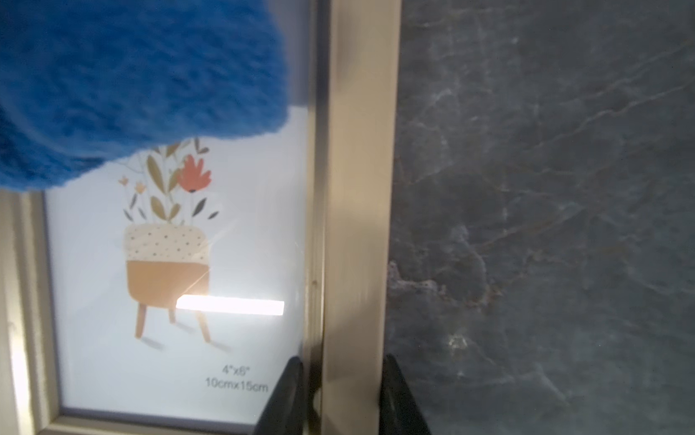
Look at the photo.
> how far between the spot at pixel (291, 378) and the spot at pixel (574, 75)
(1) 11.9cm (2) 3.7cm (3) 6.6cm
(1)
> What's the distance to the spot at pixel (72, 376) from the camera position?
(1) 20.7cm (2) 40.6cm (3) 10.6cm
(3)
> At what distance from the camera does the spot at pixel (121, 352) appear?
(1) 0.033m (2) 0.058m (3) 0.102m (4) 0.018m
(3)
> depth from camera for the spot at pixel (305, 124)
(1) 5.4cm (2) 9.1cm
(2)
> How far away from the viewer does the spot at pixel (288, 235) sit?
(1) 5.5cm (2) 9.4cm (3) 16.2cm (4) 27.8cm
(2)
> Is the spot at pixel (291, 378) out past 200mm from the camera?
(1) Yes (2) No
(2)
